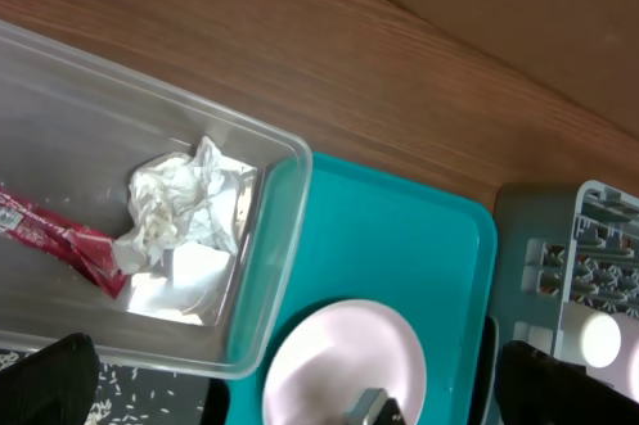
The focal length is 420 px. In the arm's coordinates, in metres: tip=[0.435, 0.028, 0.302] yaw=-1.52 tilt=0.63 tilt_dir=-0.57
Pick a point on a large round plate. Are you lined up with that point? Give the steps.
Large round plate: pixel (350, 351)
Going straight down, the gripper lands at: (166, 259)
Error right in the image ≈ 0.191 m
Error up in the image ≈ -0.102 m
Image right, in the arm's axes = (cos(yaw), sin(yaw)) = (cos(-1.52), sin(-1.52)) = (0.051, -0.999)
Image up, in the arm's axes = (-sin(yaw), cos(yaw)) = (0.999, 0.051)
Move = error right · image right + error up · image up = 0.191 · (0.051, -0.999) + (-0.102) · (0.999, 0.051) = (-0.092, -0.196) m
New position = tip + move = (0.435, 0.028) + (-0.092, -0.196) = (0.343, -0.168) m
Length of the move = √((-0.092)² + (-0.196)²) = 0.217 m
Lined up (within 0.02 m)? 0.217 ≥ 0.02, so no
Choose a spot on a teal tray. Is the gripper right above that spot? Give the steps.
Teal tray: pixel (397, 239)
Going straight down, the gripper lands at: (166, 259)
Error right in the image ≈ 0.252 m
Error up in the image ≈ 0.017 m
Image right, in the arm's axes = (cos(yaw), sin(yaw)) = (cos(-1.52), sin(-1.52)) = (0.051, -0.999)
Image up, in the arm's axes = (-sin(yaw), cos(yaw)) = (0.999, 0.051)
Move = error right · image right + error up · image up = 0.252 · (0.051, -0.999) + 0.017 · (0.999, 0.051) = (0.030, -0.251) m
New position = tip + move = (0.435, 0.028) + (0.030, -0.251) = (0.465, -0.223) m
Length of the move = √(0.030² + (-0.251)²) = 0.253 m
Lined up (within 0.02 m)? 0.253 ≥ 0.02, so no
